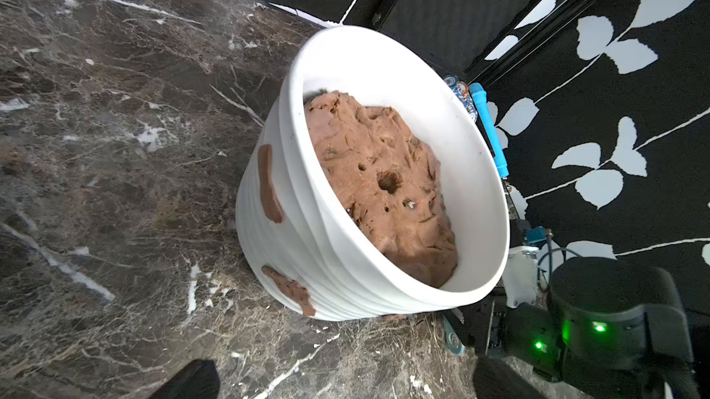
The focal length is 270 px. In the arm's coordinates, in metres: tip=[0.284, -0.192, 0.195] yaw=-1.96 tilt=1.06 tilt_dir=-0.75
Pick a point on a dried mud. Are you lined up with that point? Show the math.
Dried mud: at (270, 184)
Spot straight below the gripper: (230, 370)
Offset right in the image ≈ -0.024 m (as if seen from straight overhead; perspective puts the point's pixel right of the landing spot)
Offset up in the image ≈ 0.088 m
Image right, in the arm's axes = (cos(yaw), sin(yaw)) = (cos(-1.96), sin(-1.96)) = (-0.379, -0.925)
Image up, in the arm's axes = (-sin(yaw), cos(yaw)) = (0.925, -0.379)
Move = offset right * image right + offset up * image up = -0.024 * (-0.379, -0.925) + 0.088 * (0.925, -0.379) = (0.090, -0.011) m
Goal = tip + move = (0.284, -0.192) + (0.090, -0.011) = (0.374, -0.203) m
Distance to move = sqrt(0.090^2 + (-0.011)^2) = 0.091 m
Lined up (within 0.02 m)? 0.091 >= 0.02, so no
